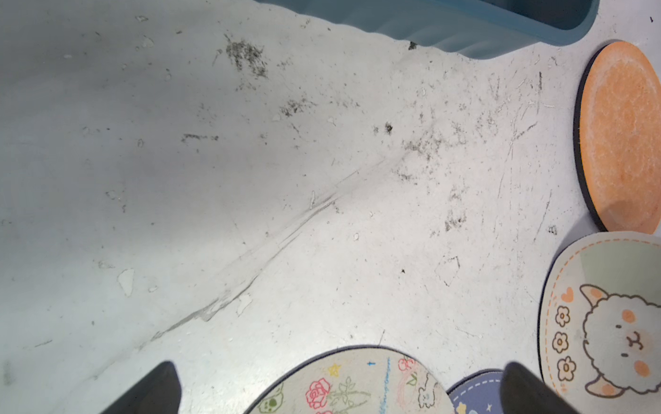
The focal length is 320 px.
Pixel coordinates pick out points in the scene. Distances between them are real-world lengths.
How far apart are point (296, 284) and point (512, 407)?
4.84 inches

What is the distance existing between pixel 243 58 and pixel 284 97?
2.9cm

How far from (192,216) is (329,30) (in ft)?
0.434

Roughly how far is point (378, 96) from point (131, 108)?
5.54 inches

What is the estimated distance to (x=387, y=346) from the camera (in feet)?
0.705

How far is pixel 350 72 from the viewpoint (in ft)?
0.666

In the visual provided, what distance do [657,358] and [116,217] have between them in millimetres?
434

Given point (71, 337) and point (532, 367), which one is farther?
point (532, 367)

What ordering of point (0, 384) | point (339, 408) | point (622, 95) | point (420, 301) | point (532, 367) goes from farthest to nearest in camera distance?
point (622, 95) → point (532, 367) → point (420, 301) → point (339, 408) → point (0, 384)

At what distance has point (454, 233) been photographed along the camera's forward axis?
239 mm

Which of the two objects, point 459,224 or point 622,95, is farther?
point 622,95

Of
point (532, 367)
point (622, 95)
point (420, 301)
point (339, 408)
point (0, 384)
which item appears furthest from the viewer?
point (622, 95)

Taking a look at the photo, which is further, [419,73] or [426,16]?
[419,73]

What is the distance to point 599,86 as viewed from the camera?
319mm

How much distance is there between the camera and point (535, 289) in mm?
279

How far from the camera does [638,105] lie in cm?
35.7

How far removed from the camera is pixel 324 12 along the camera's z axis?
16.9 cm

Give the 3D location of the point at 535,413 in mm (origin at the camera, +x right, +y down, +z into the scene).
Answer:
(51, 48, 78)

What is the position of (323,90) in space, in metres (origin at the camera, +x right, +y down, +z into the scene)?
(-0.004, -0.068, 0.196)

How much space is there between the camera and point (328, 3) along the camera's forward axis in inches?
6.32

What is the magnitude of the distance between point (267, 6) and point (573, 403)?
40.1cm

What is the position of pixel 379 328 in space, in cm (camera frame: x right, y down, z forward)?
(3.3, 7.5, 21.2)

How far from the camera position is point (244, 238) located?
0.579 ft
